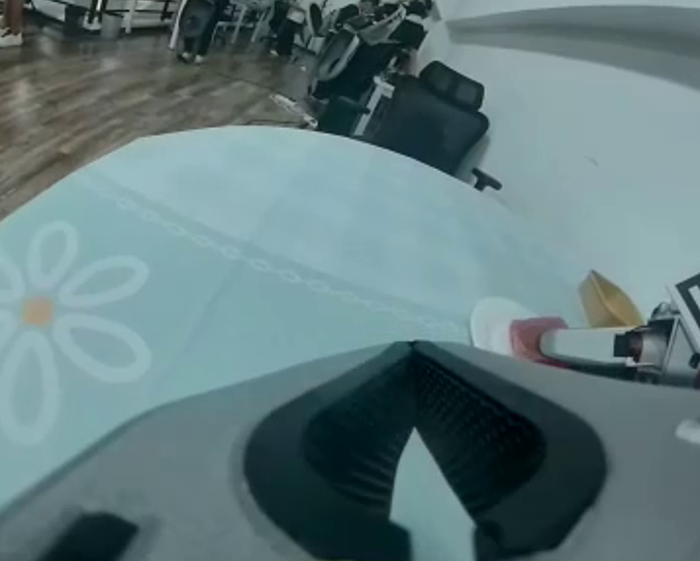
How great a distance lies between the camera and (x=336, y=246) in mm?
314

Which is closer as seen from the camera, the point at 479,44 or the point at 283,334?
the point at 283,334

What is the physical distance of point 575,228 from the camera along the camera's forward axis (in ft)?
2.50

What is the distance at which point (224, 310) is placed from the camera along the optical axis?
0.697 feet

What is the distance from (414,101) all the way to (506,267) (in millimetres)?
1168

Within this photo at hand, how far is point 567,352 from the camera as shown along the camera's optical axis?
21.9cm

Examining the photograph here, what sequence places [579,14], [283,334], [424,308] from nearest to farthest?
[283,334] → [424,308] → [579,14]

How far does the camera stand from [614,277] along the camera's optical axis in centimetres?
61.8

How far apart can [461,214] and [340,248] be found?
0.32 metres

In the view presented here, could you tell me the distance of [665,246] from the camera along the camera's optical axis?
1.583 feet

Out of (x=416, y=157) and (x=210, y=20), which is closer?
(x=416, y=157)

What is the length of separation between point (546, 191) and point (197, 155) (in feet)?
3.54

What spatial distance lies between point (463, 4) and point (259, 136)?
246.3 centimetres

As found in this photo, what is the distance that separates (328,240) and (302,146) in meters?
0.24

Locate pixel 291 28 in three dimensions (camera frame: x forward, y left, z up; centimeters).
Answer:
(339.0, 103.6, 362.5)

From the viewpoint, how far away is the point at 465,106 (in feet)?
3.92

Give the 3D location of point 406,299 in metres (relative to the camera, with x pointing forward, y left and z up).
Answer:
(0.299, -0.056, -0.020)

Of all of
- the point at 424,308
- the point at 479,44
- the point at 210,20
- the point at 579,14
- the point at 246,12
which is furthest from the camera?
the point at 246,12

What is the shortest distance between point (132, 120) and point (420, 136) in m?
1.74

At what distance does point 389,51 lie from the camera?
1617mm

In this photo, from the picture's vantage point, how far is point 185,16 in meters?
2.14

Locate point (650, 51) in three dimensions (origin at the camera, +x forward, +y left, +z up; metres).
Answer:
(0.450, -0.938, 0.667)

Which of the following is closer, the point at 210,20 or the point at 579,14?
the point at 579,14
